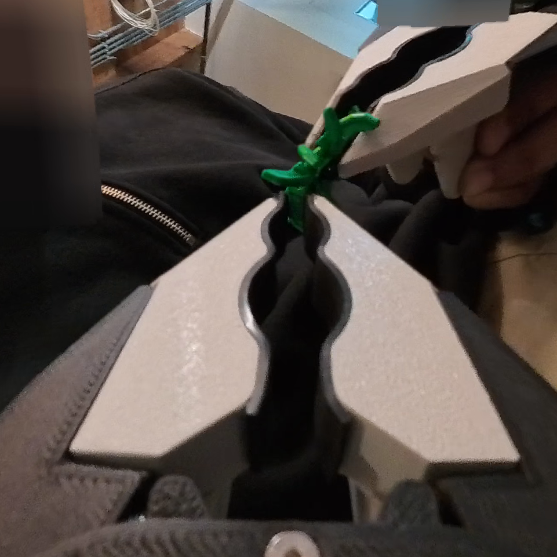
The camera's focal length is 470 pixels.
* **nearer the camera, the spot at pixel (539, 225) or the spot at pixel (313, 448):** spot at pixel (313, 448)
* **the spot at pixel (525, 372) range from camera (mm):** 77
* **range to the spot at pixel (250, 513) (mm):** 195
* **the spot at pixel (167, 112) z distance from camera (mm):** 375
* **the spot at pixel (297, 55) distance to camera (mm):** 4359
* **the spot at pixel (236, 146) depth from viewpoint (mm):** 355
